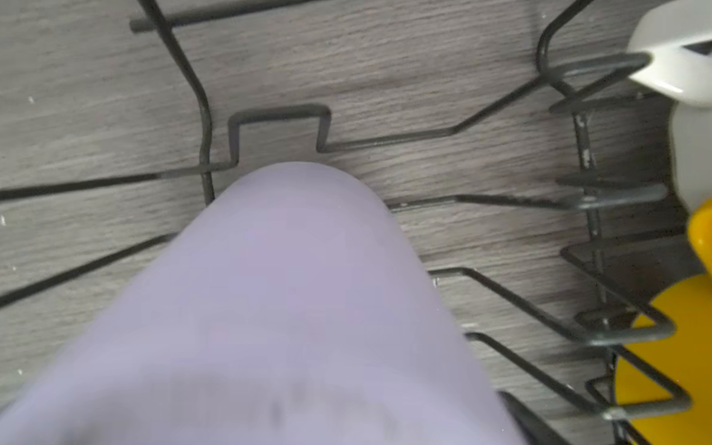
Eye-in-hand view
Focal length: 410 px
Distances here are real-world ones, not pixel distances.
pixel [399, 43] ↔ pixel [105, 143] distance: 14.1 centimeters
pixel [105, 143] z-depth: 16.7 centimeters
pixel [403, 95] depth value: 18.5 centimeters
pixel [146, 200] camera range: 17.3 centimeters
